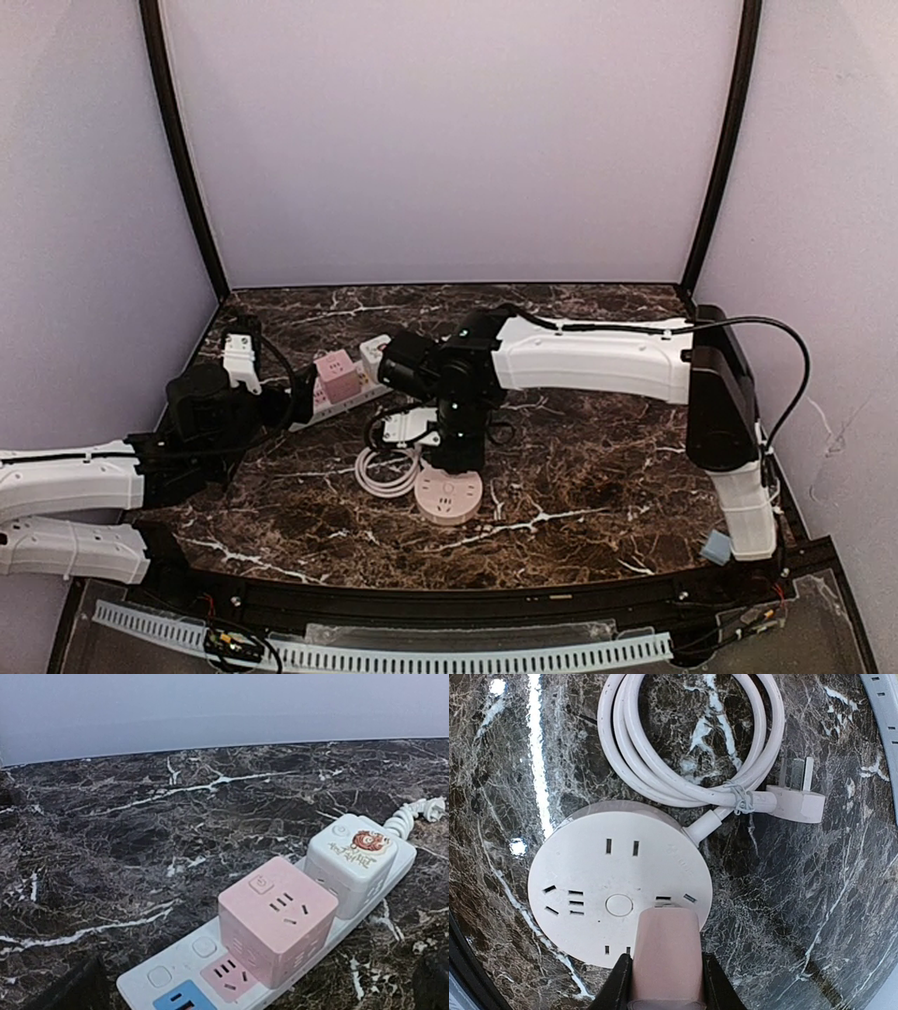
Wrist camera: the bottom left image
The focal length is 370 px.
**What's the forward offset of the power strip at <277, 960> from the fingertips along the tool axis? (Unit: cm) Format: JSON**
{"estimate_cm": 8.3}

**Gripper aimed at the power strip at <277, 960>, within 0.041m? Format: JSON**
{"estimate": false}

